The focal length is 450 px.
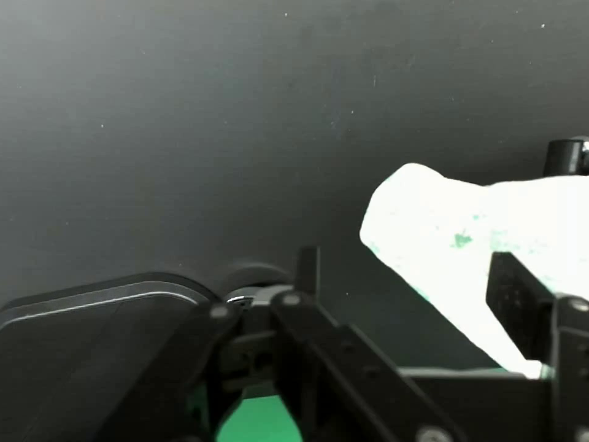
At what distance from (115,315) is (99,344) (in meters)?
0.046

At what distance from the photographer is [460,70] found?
345 mm

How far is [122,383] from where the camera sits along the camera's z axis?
36.5 centimetres

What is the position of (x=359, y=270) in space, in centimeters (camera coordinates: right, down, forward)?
(6.5, 4.9, 44.0)

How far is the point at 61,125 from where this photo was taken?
40.0cm

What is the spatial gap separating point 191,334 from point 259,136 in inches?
11.69

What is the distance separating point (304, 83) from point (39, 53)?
0.693 feet

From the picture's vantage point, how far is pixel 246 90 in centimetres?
37.0

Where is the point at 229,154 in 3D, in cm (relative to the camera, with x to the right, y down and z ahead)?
(-5.6, -5.8, 39.8)

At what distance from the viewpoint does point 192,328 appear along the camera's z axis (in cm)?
10.9

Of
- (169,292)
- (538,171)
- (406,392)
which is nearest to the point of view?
(406,392)

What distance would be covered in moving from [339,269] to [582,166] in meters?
0.260

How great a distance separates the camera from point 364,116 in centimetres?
37.0

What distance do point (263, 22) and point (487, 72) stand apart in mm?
177

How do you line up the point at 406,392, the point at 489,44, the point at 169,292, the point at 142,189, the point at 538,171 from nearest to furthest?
1. the point at 406,392
2. the point at 489,44
3. the point at 538,171
4. the point at 142,189
5. the point at 169,292

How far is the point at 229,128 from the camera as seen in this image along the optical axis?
38.6 cm

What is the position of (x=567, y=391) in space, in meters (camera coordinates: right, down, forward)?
(0.049, 0.031, 0.078)

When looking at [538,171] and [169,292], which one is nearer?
[538,171]

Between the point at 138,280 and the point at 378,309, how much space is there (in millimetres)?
247

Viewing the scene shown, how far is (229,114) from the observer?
0.380 m

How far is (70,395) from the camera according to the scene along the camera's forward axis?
1.189 ft

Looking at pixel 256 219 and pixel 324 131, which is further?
pixel 256 219

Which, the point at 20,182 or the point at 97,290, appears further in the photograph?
the point at 97,290
